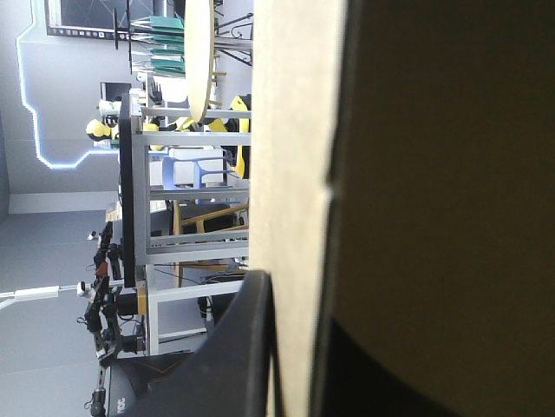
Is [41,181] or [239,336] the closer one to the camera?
[239,336]

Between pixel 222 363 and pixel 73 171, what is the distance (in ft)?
17.976

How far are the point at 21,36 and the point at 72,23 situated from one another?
0.528 metres

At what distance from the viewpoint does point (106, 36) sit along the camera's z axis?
479.1 cm

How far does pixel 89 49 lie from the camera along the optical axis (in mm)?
4744

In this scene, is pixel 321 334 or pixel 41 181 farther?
pixel 41 181

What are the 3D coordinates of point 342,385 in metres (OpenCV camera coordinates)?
(0.010, 0.030, 0.065)

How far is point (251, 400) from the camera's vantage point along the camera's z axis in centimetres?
6.1

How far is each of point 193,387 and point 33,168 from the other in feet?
18.238

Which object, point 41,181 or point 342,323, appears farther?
point 41,181

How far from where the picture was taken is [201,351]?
78 mm

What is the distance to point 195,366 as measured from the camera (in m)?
0.072

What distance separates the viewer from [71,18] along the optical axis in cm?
461.1

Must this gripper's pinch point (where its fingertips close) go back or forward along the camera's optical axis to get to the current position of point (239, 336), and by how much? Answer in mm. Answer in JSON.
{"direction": "back", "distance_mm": 38}

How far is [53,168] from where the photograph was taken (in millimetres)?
4959

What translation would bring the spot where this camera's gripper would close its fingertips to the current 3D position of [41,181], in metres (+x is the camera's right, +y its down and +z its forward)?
(-2.679, -0.100, 4.859)

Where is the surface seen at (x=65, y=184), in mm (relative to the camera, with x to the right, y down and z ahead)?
(-2439, -29, 5057)

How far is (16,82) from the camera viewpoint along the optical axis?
15.226ft

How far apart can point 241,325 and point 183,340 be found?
335.1cm

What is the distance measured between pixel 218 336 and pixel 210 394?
19mm

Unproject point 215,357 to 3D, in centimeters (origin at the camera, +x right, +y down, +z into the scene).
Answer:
(-1.0, 3.0, 7.5)

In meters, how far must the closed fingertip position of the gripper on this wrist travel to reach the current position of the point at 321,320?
0.047

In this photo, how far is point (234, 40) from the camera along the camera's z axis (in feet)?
7.516

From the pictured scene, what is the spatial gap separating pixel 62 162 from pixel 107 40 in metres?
1.470
